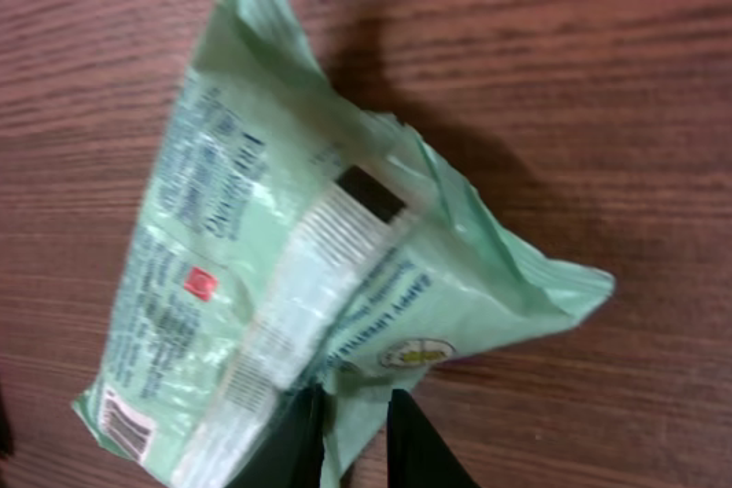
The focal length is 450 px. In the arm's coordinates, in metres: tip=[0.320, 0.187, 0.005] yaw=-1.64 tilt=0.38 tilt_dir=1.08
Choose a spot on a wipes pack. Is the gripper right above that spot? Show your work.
Wipes pack: pixel (327, 270)
Going straight down, the gripper lands at: (379, 368)
Offset right in the picture ~ 0.000 m
Offset up in the picture ~ 0.035 m
Picture right, in the arm's axes = (cos(yaw), sin(yaw)) = (cos(-1.64), sin(-1.64)) = (-0.069, -0.998)
Picture up, in the arm's axes = (-sin(yaw), cos(yaw)) = (0.998, -0.069)
Move = offset right * picture right + offset up * picture up = 0.000 * (-0.069, -0.998) + 0.035 * (0.998, -0.069) = (0.035, -0.002) m
Goal = tip + move = (0.320, 0.187) + (0.035, -0.002) = (0.355, 0.185) m
Distance to move = sqrt(0.035**2 + (-0.002)**2) = 0.035 m
Lined up (within 0.02 m)? 0.035 >= 0.02, so no
